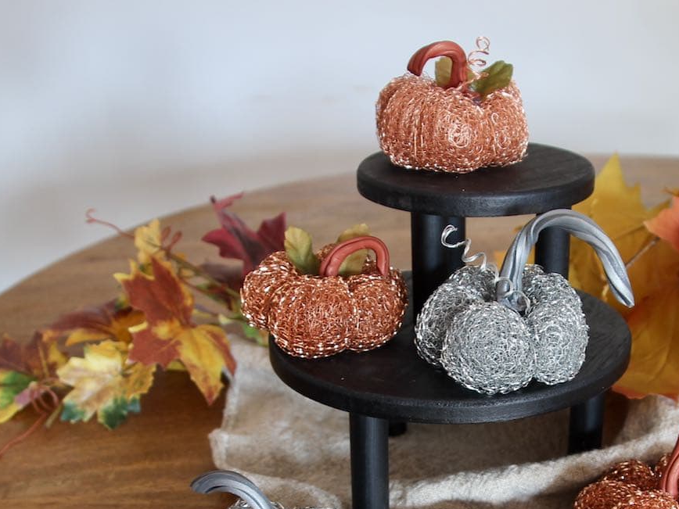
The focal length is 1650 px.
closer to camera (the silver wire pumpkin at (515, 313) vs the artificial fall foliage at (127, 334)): The silver wire pumpkin.
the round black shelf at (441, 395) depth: 72.5 cm.
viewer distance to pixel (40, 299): 108.0 cm.
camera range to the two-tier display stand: 73.4 cm.
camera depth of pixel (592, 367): 75.2 cm.
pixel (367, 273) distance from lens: 77.1 cm.
